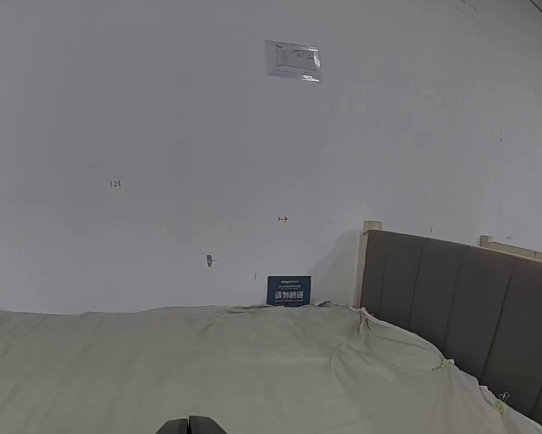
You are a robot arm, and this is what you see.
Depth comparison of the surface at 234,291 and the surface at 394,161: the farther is the surface at 394,161.
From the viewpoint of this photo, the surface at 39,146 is 35.9 inches away.
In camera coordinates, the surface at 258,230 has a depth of 44.5 inches.
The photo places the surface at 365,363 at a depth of 25.7 inches.
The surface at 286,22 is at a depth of 45.6 inches.
